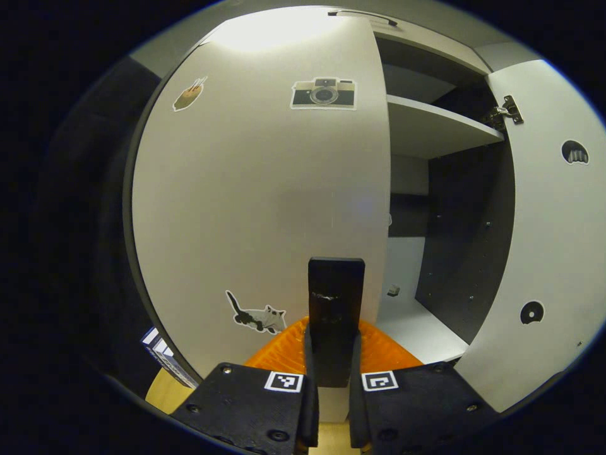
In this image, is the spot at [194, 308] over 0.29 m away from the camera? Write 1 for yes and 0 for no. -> 0
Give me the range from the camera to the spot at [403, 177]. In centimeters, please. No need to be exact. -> About 41 cm.
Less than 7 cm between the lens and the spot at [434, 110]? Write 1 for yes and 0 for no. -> 0
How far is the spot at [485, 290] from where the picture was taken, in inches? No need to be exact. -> I'd say 9 in.
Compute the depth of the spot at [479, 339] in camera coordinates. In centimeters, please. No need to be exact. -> 20 cm, roughly.
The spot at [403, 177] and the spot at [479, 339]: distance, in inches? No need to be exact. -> It's about 17 in.
